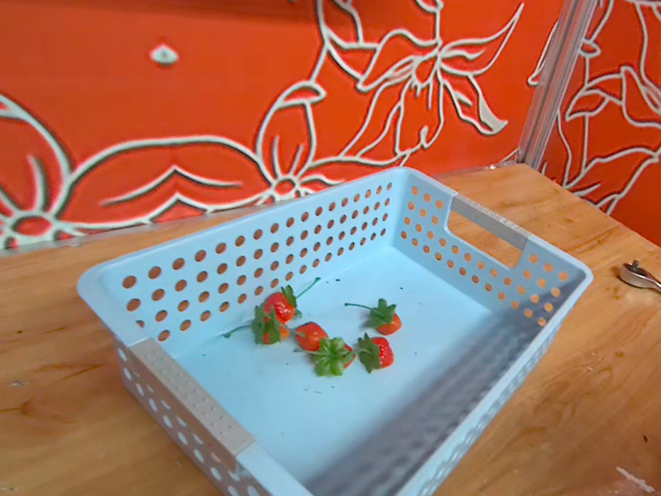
The range from the camera to the point at (128, 3) is 432 millimeters.
distance from the point at (450, 291) to the point at (647, 122) is roughly 446 millimeters
From the viewpoint of this photo, the point at (651, 325) is 436 millimeters away.
